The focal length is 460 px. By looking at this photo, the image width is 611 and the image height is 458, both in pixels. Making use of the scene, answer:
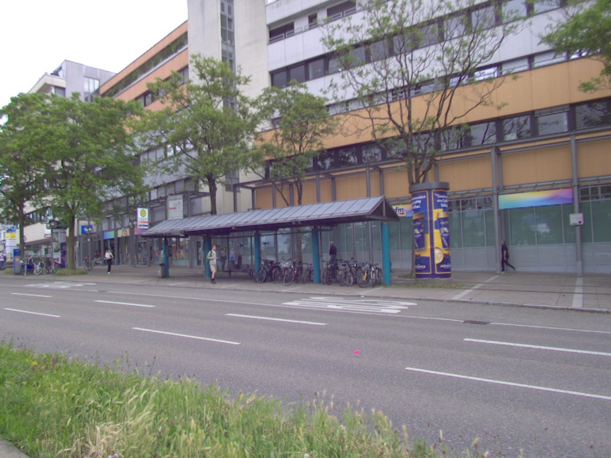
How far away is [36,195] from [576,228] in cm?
3749

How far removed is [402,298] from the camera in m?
16.6

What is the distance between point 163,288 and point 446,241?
13.3 meters

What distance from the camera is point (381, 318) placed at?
12.7 metres

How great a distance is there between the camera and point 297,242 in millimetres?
33008

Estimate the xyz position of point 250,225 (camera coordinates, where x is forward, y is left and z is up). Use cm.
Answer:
(2140, 258, 17)

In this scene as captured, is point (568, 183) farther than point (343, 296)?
Yes

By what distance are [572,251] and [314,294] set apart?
14.8 meters

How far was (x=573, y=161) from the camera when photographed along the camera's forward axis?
75.2 ft

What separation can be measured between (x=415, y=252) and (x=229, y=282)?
9679 millimetres

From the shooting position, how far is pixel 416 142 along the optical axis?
24.7 meters

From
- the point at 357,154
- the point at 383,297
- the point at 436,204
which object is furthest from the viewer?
the point at 357,154

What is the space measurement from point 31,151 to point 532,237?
30191mm

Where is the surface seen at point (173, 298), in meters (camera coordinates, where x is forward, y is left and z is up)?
(18.37, 5.41, -2.75)

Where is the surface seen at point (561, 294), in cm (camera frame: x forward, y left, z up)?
(1668, -860, -217)

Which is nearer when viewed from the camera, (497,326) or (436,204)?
(497,326)

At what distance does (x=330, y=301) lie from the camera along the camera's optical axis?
1660 centimetres

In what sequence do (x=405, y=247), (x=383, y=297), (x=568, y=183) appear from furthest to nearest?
(x=405, y=247), (x=568, y=183), (x=383, y=297)

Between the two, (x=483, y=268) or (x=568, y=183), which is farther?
(x=483, y=268)

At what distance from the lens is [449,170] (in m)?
28.1

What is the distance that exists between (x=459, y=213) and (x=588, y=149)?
262 inches

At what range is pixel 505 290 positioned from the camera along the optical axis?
18220 millimetres

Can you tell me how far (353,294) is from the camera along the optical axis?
1813 centimetres
